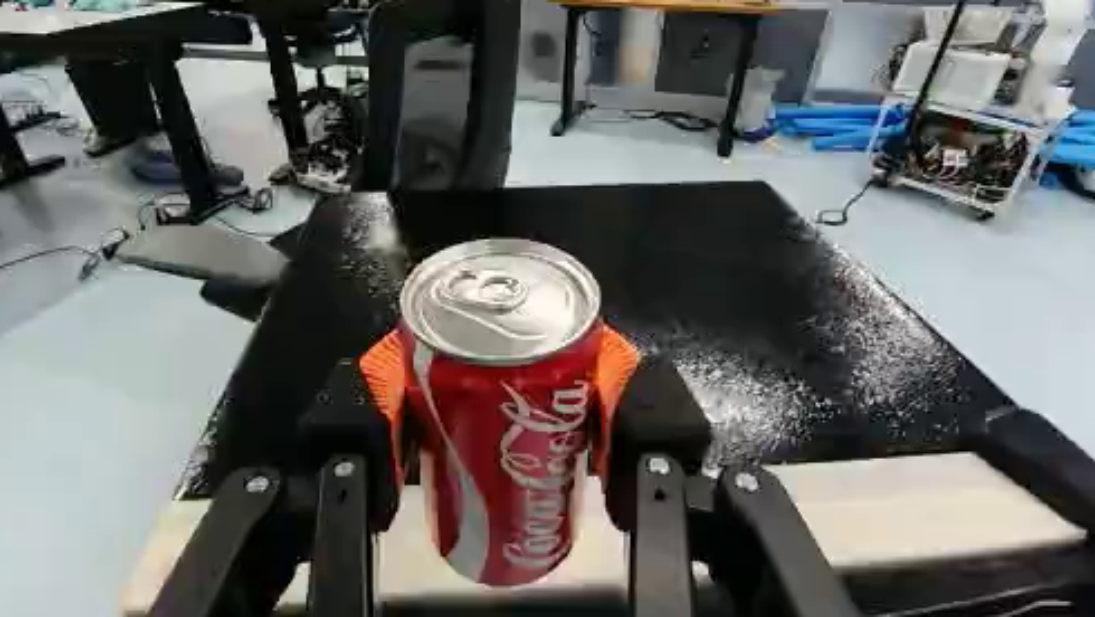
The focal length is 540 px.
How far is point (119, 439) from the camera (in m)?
1.232
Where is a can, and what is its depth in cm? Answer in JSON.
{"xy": [503, 309], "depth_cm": 14.5}
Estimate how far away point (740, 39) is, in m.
2.762
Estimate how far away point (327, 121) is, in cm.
257.2
